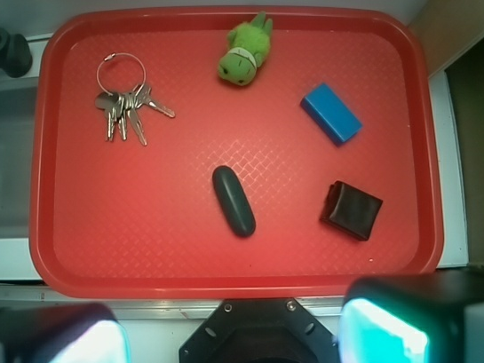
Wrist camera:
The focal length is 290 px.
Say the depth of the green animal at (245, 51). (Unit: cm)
Depth: 26.8 cm.
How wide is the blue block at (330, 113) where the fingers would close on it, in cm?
The blue block at (330, 113): about 3.3 cm.
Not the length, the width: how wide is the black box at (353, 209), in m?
I'd estimate 0.047 m.
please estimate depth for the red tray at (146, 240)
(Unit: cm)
Estimated at 27.8 cm.
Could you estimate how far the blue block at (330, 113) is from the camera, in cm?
I'd estimate 28.0 cm.
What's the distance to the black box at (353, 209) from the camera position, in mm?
260 mm, roughly.
